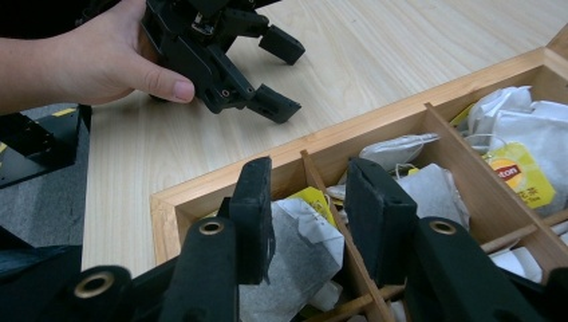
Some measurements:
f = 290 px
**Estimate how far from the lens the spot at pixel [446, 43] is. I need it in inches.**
11.1 inches

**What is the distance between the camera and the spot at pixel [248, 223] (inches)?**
2.8 inches

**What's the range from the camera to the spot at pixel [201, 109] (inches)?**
11.1 inches

